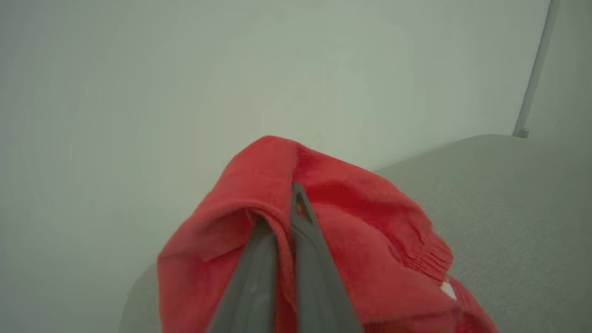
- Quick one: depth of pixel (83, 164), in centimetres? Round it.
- About 32 cm.
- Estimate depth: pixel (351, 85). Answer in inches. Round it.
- About 17 in.
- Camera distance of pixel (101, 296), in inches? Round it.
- About 16 in.
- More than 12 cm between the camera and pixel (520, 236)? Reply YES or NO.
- YES.
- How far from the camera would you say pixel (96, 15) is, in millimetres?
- About 258 mm.
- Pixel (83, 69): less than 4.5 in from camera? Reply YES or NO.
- NO.
